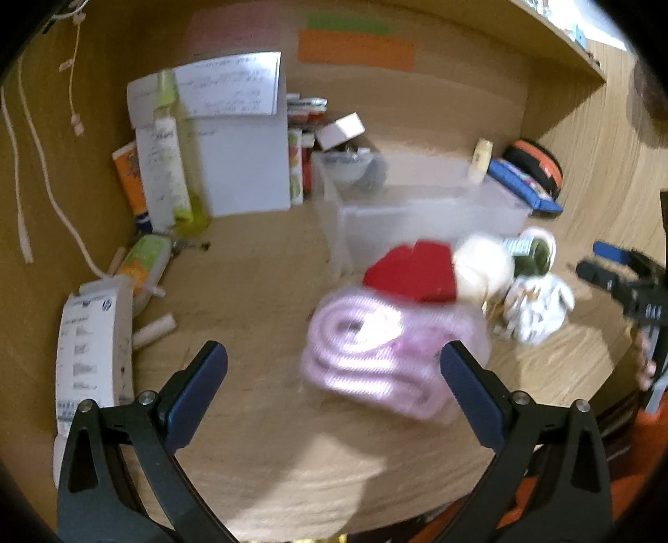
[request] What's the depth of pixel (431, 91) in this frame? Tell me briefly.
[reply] The estimated depth of pixel (431, 91) from the camera is 14.6 inches.
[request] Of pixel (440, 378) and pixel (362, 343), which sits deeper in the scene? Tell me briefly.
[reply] Of the two, pixel (440, 378) and pixel (362, 343), the farther is pixel (362, 343).
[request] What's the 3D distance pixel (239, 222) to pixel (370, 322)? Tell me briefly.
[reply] The distance from pixel (239, 222) to pixel (370, 322) is 9.3 inches.
